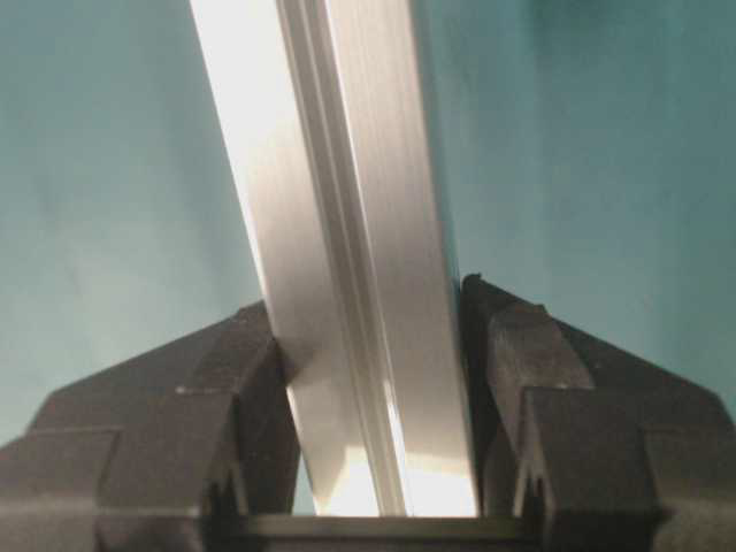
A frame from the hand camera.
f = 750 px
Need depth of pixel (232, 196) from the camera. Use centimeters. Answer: Close to 34.6 cm.
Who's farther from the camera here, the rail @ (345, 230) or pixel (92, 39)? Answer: pixel (92, 39)
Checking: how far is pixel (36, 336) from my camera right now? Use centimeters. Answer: Looks like 38.6 cm.
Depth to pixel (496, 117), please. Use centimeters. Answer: 32.2 cm.
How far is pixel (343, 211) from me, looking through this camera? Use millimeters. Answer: It's 119 mm away.
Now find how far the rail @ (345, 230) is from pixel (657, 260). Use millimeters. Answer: Around 258 mm, point to point.
